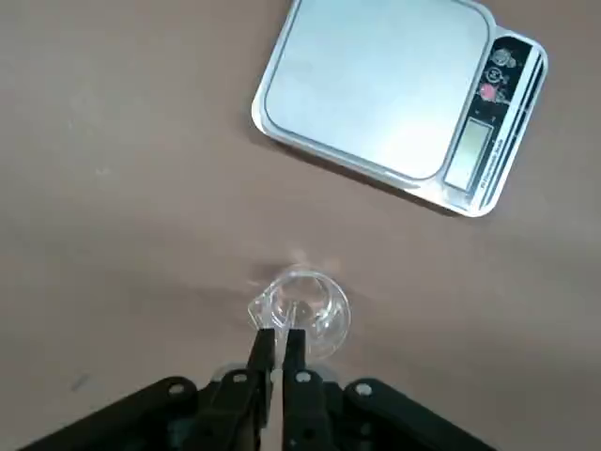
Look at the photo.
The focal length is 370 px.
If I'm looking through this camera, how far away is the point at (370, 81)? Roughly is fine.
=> 0.26 m
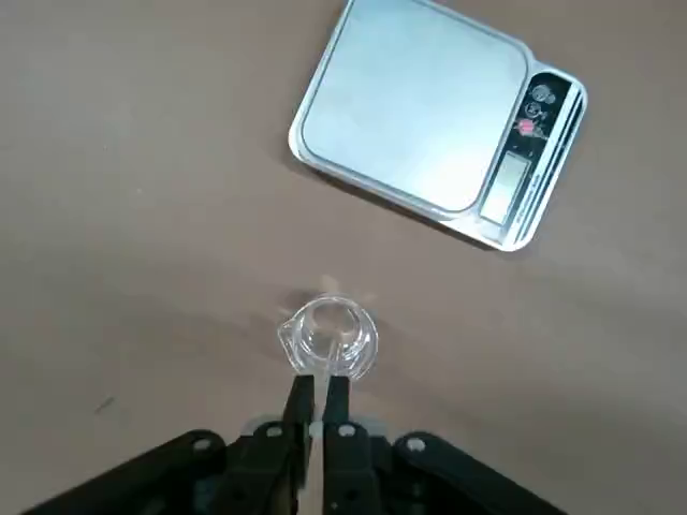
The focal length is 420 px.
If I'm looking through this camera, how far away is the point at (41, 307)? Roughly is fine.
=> 0.33 m
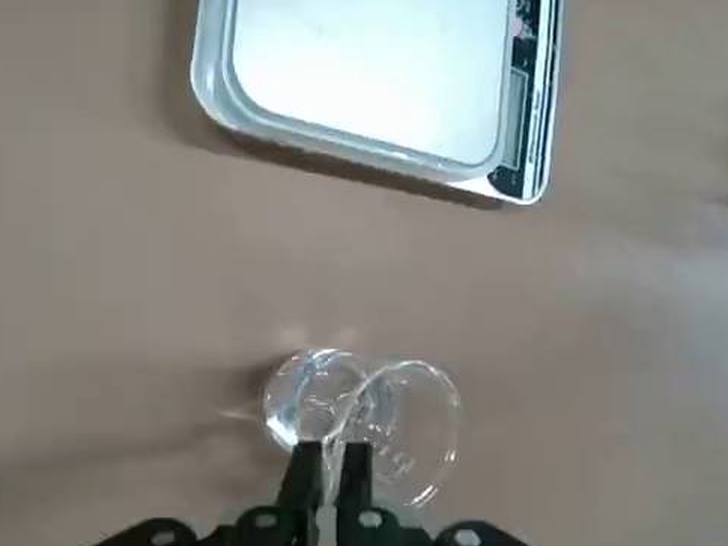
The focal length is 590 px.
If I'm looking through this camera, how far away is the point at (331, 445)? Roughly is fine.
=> 0.26 m
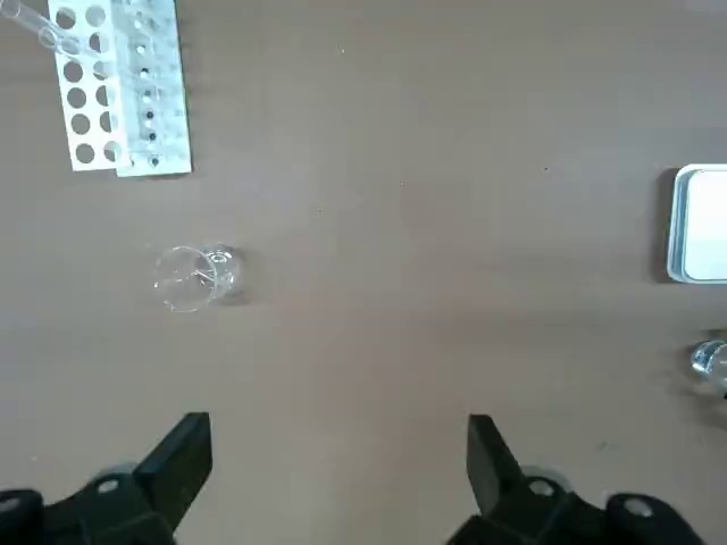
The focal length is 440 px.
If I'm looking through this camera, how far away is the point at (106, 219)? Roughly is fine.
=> 0.61 m
